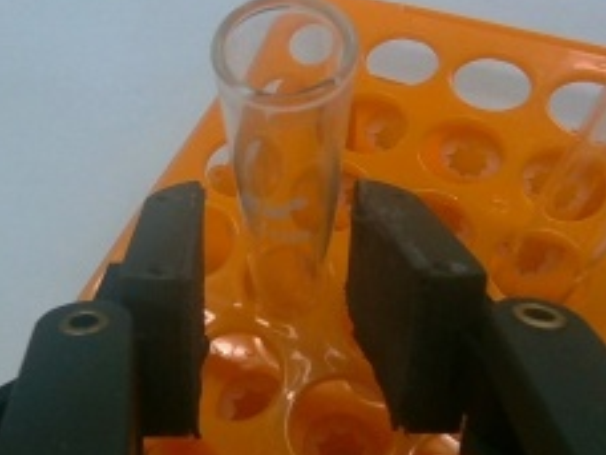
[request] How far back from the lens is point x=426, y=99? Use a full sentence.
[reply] Looking through the camera, point x=426, y=99 is about 14.4 cm away.
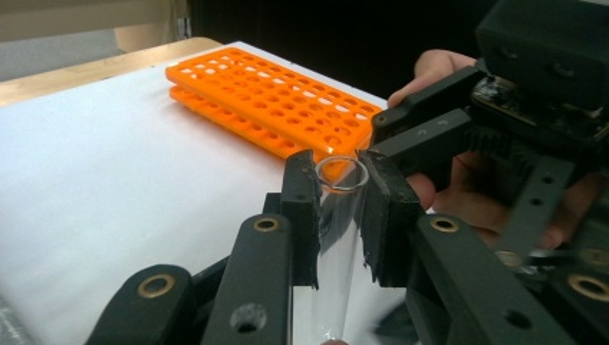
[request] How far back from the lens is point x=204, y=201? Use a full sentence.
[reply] Looking through the camera, point x=204, y=201 is about 28.2 cm away.
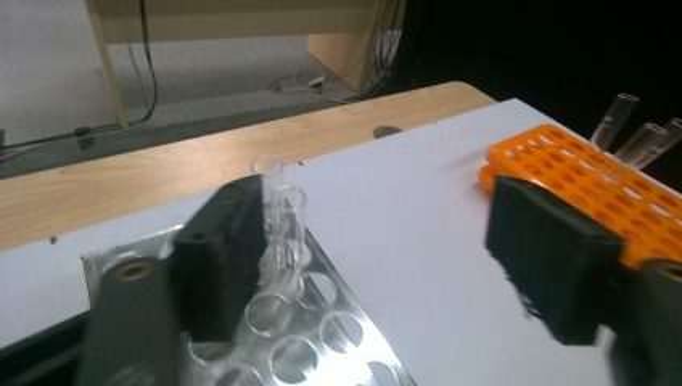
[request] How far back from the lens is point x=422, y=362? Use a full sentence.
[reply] Looking through the camera, point x=422, y=362 is about 22.0 cm away.
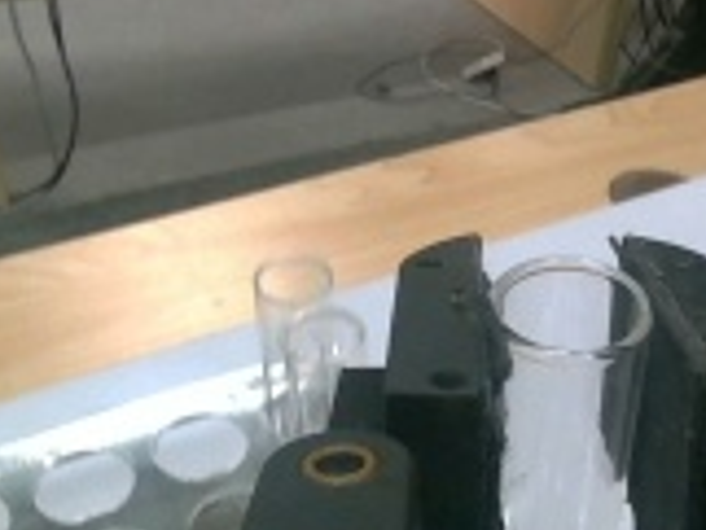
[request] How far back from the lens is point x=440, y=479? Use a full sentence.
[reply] Looking through the camera, point x=440, y=479 is about 8.1 cm away.
